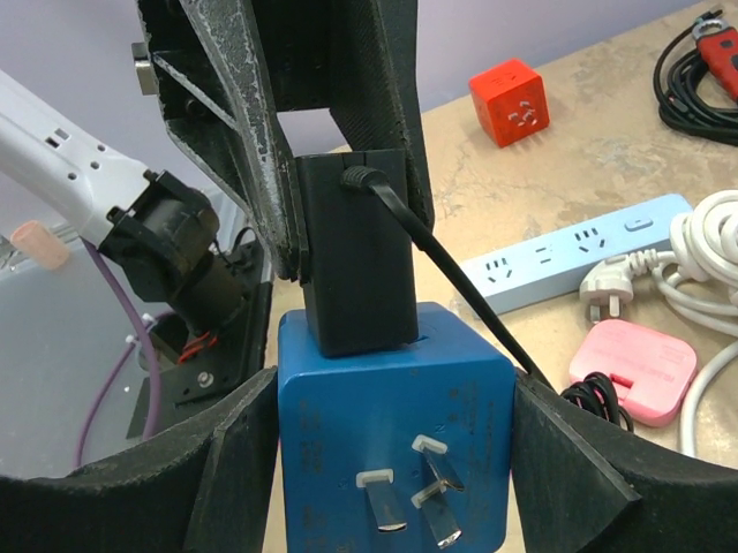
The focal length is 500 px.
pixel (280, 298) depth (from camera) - 51 centimeters
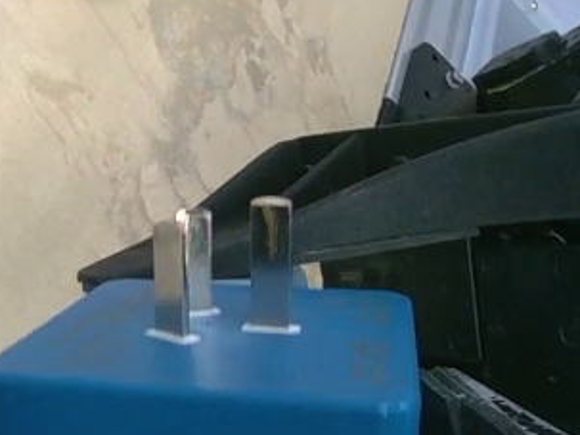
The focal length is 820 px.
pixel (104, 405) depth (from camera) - 10 centimeters
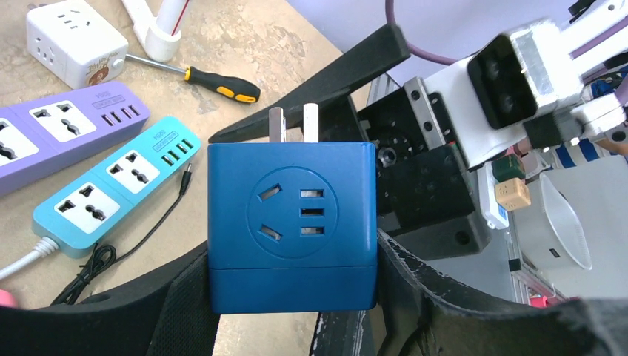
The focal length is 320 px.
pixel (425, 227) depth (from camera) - 18 centimeters
